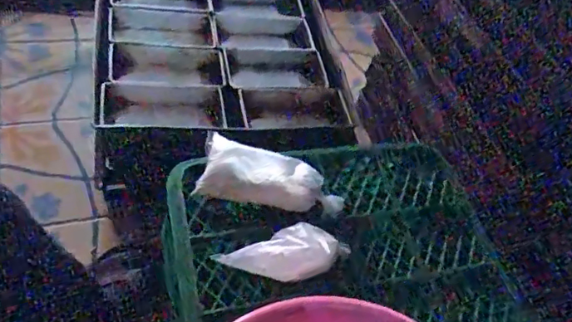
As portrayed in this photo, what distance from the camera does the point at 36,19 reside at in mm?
1196

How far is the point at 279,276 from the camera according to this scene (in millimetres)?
584

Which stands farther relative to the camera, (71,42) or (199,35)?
(71,42)

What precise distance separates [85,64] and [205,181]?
0.687 meters

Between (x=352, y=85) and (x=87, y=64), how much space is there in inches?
26.04

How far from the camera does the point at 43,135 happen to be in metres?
1.053

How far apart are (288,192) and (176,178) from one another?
0.477 ft

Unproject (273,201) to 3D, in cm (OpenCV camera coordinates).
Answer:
(-1.5, 4.9, 61.8)

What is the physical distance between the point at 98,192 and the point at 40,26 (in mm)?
513

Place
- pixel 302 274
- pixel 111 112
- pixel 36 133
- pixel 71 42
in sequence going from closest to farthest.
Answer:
pixel 302 274 → pixel 111 112 → pixel 36 133 → pixel 71 42

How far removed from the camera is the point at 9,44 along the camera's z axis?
116.4cm

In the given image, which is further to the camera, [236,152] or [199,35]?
[199,35]

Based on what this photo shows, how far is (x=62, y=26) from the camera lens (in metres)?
1.206

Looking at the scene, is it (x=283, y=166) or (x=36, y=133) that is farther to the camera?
(x=36, y=133)

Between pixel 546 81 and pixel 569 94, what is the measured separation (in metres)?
0.032

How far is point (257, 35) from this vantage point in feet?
3.559

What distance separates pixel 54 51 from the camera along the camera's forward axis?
119.0cm

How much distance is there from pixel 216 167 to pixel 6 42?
834 mm

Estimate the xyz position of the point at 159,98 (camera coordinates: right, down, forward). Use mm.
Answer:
(-237, -117, 941)

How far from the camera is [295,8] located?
1157mm

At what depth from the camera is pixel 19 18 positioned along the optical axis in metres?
1.188

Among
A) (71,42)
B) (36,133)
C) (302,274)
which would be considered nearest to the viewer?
(302,274)

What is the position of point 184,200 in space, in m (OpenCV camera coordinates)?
(-0.123, 0.048, 0.616)
